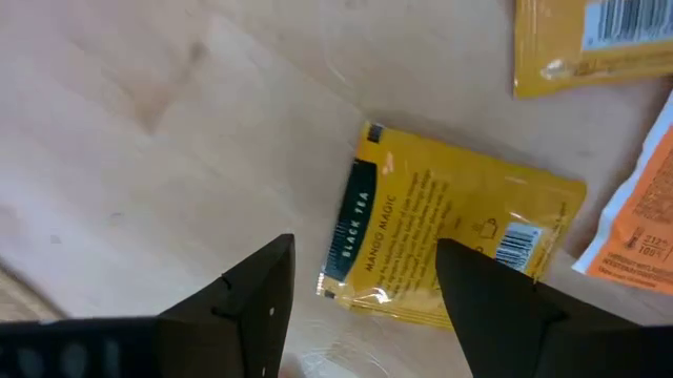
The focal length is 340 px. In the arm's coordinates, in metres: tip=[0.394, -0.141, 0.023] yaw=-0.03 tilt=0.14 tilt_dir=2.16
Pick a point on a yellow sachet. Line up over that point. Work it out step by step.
Yellow sachet: pixel (462, 227)
Going straight down, the gripper lands at: (371, 245)
Gap right in the image ≈ 0.030 m
Gap up in the image ≈ 0.007 m
Image right, in the arm's axes = (cos(yaw), sin(yaw)) = (cos(-0.03), sin(-0.03)) = (1.000, -0.030)
Image up, in the arm's axes = (-sin(yaw), cos(yaw)) = (0.030, 1.000)
Move = gap right × image right + gap up × image up = 0.030 × (1.000, -0.030) + 0.007 × (0.030, 1.000) = (0.030, 0.006) m
Target = tip + move = (0.394, -0.141) + (0.030, 0.006) = (0.424, -0.135) m
Length of the move = √(0.030² + 0.006²) = 0.031 m
Already lined up (within 0.02 m)? 0.031 ≥ 0.02, so no
